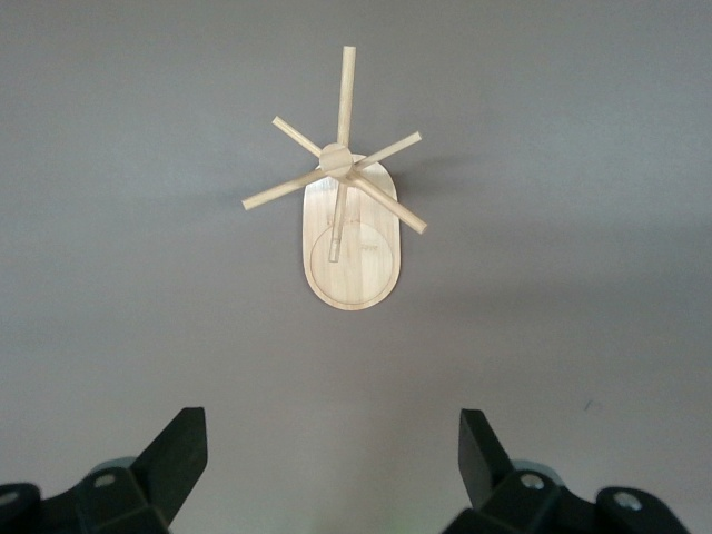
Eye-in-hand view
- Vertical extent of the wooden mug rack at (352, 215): 28 cm
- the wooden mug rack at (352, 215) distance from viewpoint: 60 cm
